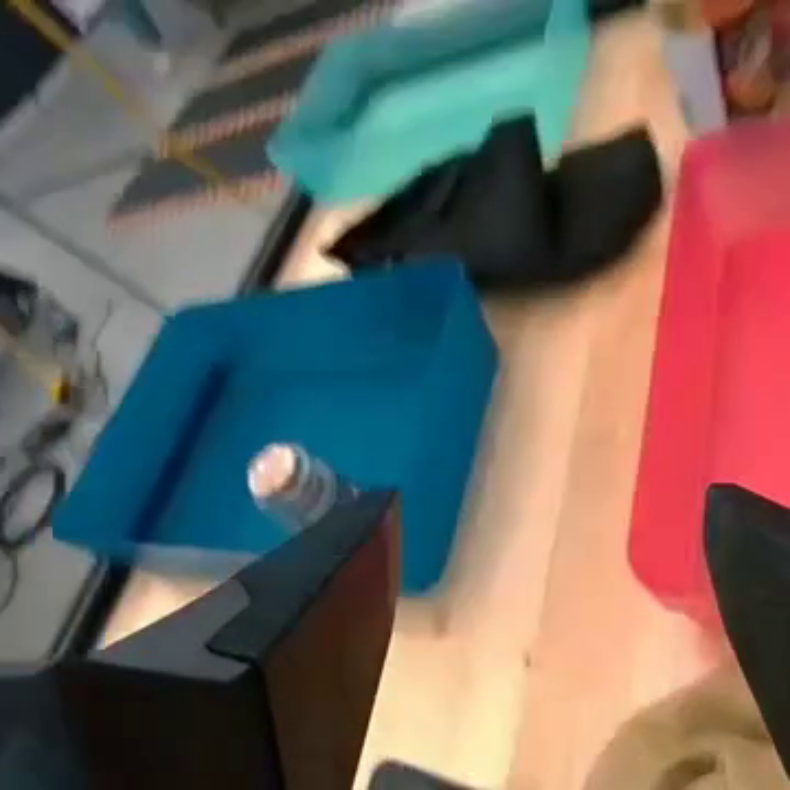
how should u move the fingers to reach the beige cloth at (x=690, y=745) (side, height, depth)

It needs 2.4 inches to the right, 5.4 inches down and 3.5 inches forward.

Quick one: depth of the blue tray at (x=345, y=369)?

19.8 inches from the camera.

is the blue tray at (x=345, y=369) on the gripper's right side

No.

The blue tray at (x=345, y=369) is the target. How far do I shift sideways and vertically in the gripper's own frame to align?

In the gripper's frame, pointing the fingers straight at the blue tray at (x=345, y=369) calls for a shift of 4.2 inches to the left and 3.7 inches down.

